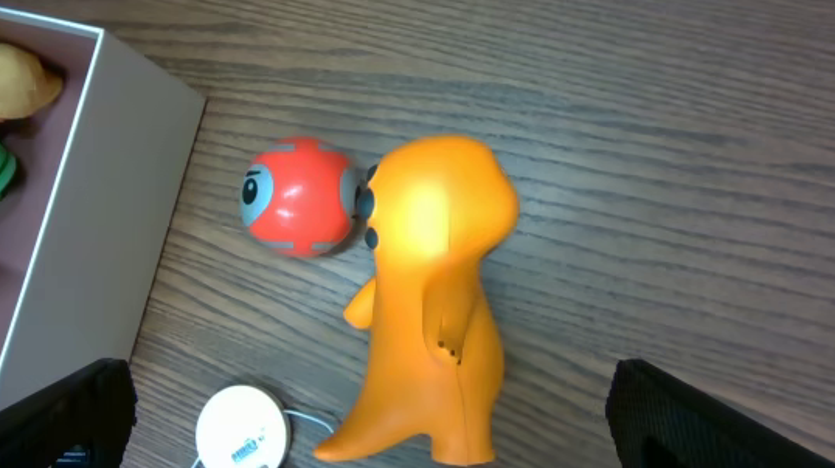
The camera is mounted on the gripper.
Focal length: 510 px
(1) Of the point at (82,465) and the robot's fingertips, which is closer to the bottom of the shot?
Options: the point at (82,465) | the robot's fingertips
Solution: the point at (82,465)
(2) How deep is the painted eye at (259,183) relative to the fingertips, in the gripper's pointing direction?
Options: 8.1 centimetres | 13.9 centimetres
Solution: 13.9 centimetres
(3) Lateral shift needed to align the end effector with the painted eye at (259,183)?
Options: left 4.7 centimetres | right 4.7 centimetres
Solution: left 4.7 centimetres
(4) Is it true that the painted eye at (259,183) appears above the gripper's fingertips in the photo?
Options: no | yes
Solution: yes
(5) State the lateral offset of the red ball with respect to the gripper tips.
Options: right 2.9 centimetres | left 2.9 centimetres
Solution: left 2.9 centimetres
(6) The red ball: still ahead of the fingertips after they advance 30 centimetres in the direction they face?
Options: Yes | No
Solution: No
